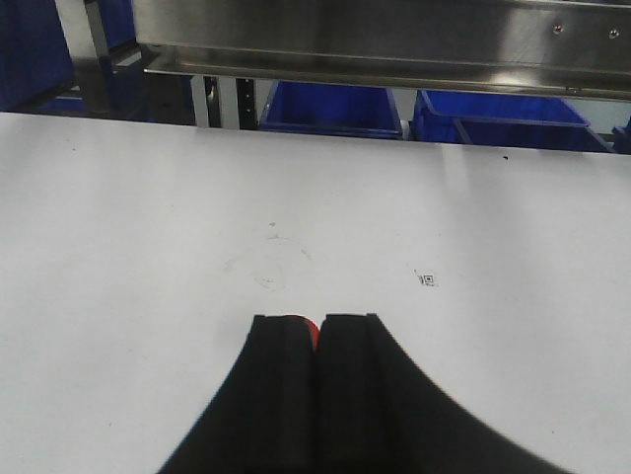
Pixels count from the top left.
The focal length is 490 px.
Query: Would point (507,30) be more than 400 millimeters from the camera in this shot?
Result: Yes.
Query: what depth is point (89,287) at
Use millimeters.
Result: 416 millimeters.
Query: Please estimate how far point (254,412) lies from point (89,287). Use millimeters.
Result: 381 millimeters.
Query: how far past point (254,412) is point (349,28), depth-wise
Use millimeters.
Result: 421 millimeters.
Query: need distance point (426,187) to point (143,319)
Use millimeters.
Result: 319 millimeters.
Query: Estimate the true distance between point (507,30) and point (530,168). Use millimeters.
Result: 162 millimeters.
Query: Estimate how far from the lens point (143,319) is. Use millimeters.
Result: 396 millimeters.
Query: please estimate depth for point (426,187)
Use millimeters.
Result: 536 millimeters.
